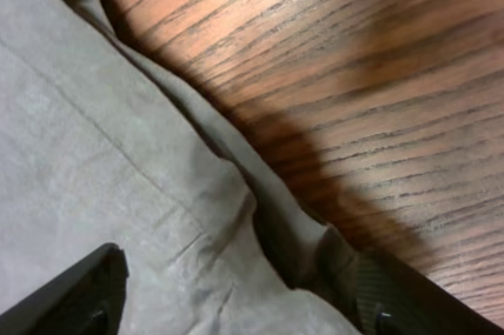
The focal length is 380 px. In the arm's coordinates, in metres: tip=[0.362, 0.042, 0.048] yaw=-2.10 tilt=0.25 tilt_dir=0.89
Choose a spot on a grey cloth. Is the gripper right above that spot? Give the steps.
Grey cloth: pixel (51, 151)
Going straight down, the gripper lands at: (275, 167)
Offset right in the image ≈ -0.100 m
Offset up in the image ≈ -0.006 m (measured parallel to the ground, though from here the point appears above the landing spot)
Image right, in the arm's axes = (cos(yaw), sin(yaw)) = (cos(-2.10), sin(-2.10)) = (-0.505, -0.863)
Image up, in the arm's axes = (-sin(yaw), cos(yaw)) = (0.863, -0.505)
Move = offset right × image right + offset up × image up = -0.100 × (-0.505, -0.863) + (-0.006) × (0.863, -0.505) = (0.045, 0.089) m
New position = tip + move = (0.362, 0.042) + (0.045, 0.089) = (0.407, 0.131) m
Length of the move = √(0.045² + 0.089²) = 0.100 m
Lined up (within 0.02 m)? 0.100 ≥ 0.02, so no
